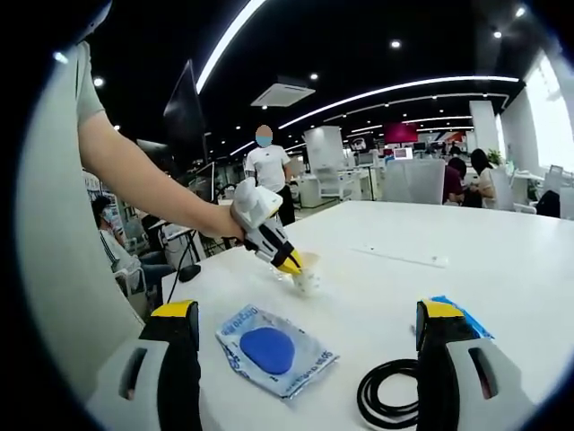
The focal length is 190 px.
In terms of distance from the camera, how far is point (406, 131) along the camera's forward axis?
2648 mm

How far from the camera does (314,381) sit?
19.8cm

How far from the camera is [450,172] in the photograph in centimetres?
137.7

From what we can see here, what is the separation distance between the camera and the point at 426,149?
4.430 meters

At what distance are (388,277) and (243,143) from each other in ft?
17.401

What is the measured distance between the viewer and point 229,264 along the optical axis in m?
0.629

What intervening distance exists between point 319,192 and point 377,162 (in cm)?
155.0

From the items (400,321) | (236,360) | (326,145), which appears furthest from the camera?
(326,145)

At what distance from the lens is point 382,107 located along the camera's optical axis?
4418 millimetres

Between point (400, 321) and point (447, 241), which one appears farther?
point (447, 241)

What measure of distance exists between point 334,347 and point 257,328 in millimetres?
149

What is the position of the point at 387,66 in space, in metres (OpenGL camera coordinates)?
(1.538, 2.732, -2.345)

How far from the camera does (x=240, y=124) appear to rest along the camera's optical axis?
4.444 meters

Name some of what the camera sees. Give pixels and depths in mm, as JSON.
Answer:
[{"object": "packet", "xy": [273, 350], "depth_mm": 261}]

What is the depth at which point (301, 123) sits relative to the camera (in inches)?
200.57

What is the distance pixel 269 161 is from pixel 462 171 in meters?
2.063

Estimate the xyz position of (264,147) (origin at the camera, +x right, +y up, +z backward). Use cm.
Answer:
(-41.8, 76.9, -193.8)

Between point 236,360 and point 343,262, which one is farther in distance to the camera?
point 343,262
